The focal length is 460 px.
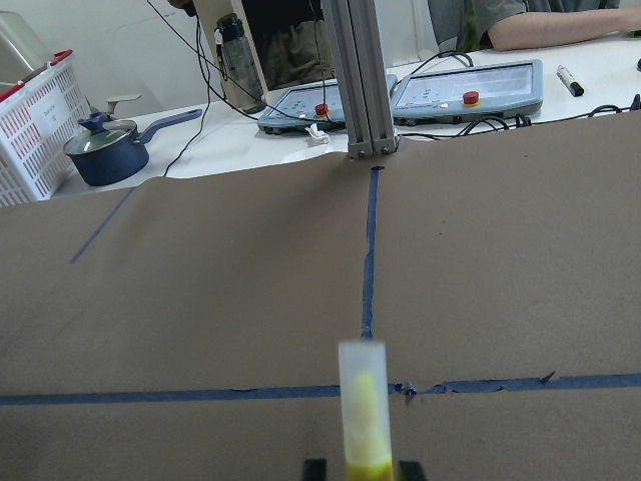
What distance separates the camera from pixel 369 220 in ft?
1.752

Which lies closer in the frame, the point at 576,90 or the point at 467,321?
the point at 467,321

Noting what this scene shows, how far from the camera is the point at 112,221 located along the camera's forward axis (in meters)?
0.681

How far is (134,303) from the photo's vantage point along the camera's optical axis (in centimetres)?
51.3

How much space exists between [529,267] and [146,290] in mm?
403

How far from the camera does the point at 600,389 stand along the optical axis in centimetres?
31.4

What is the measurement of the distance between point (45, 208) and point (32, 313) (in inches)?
11.90

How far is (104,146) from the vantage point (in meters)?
1.007

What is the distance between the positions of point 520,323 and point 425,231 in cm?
15.2

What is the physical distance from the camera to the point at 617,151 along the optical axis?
52.9 centimetres

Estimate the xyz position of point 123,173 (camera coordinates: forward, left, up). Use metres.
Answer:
(1.052, 0.450, 0.148)

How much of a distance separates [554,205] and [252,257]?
0.329 m

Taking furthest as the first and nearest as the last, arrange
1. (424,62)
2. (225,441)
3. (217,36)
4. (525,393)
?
(424,62) > (217,36) > (225,441) > (525,393)

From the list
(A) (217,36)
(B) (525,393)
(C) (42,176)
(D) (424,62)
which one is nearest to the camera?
(B) (525,393)

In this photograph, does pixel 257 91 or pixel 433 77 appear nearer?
pixel 433 77

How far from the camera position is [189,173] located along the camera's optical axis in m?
0.999

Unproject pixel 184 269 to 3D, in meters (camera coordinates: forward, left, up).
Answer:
(0.542, 0.160, -0.035)

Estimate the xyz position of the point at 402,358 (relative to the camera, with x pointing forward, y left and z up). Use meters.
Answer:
(0.371, -0.064, -0.096)

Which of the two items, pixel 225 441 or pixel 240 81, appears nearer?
pixel 225 441

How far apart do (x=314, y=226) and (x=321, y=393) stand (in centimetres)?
23.2

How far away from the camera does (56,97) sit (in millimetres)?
1120

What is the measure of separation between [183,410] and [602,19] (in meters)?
1.193

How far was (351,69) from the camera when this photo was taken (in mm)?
573
